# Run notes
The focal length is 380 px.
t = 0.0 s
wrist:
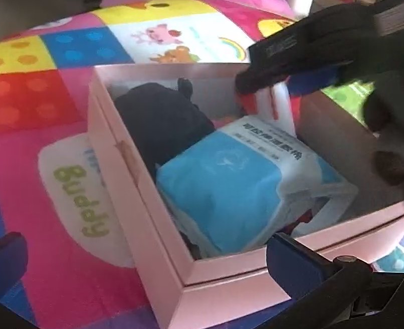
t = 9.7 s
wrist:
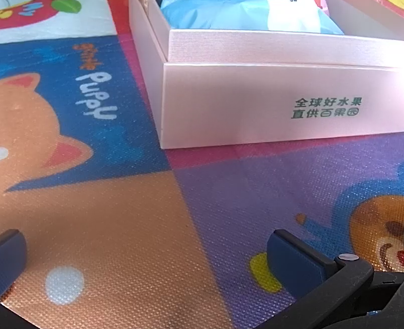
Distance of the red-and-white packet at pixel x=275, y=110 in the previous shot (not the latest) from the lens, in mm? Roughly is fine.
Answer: I'd say 289 mm.
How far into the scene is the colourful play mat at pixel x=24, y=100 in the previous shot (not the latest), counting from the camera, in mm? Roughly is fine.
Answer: I'd estimate 331 mm.
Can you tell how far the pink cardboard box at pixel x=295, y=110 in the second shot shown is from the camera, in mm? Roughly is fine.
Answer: The camera is 206 mm from the pink cardboard box at pixel x=295, y=110 in the second shot shown.
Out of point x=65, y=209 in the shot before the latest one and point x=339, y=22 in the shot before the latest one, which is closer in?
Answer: Point x=339, y=22 in the shot before the latest one is in front.
